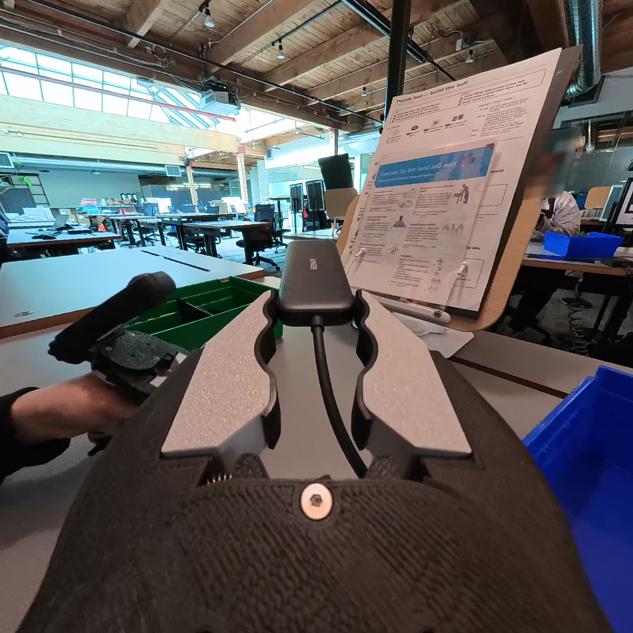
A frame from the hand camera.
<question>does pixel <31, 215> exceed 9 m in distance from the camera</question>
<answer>no</answer>
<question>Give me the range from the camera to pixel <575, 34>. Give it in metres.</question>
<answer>about 3.0 m</answer>
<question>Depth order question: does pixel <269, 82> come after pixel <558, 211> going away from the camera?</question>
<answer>yes</answer>
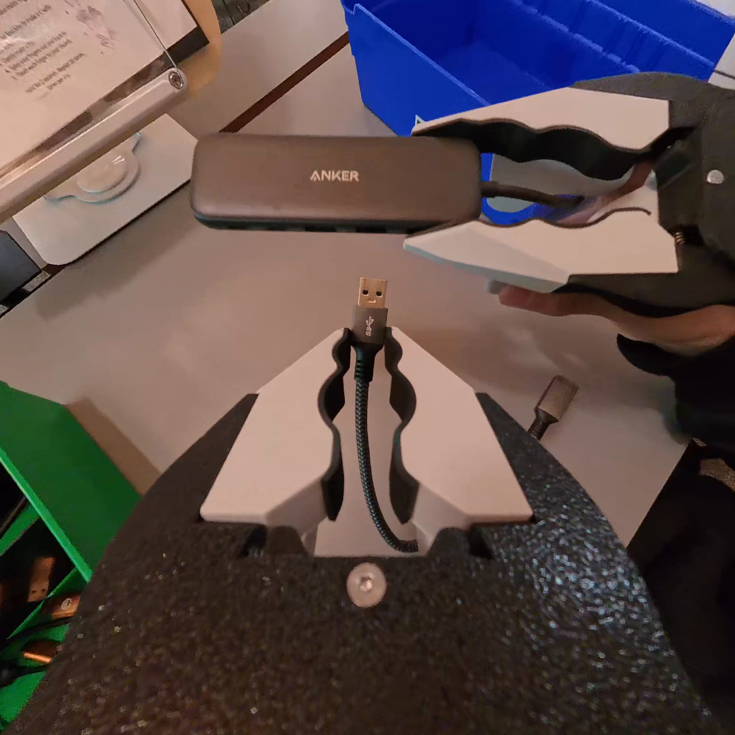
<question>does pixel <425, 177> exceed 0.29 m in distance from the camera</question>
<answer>no</answer>
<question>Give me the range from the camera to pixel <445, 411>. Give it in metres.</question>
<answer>about 0.1 m</answer>
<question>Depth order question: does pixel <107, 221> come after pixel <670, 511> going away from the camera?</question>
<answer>yes</answer>
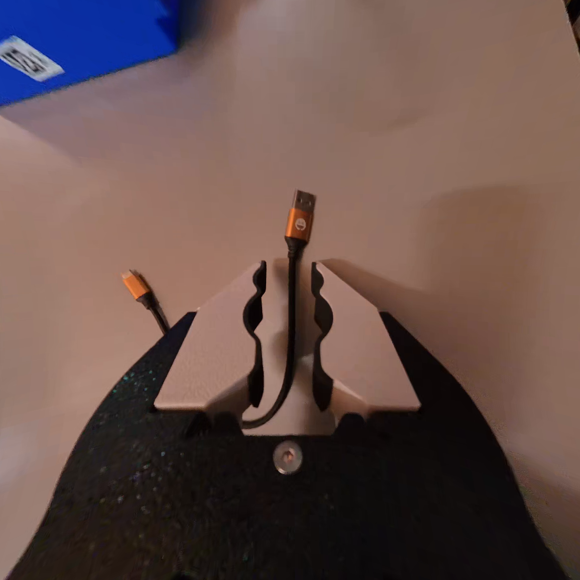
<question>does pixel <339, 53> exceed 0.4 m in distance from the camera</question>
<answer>no</answer>
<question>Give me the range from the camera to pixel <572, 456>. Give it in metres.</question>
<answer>about 0.1 m</answer>
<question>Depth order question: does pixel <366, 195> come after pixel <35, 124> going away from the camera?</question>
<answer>no</answer>
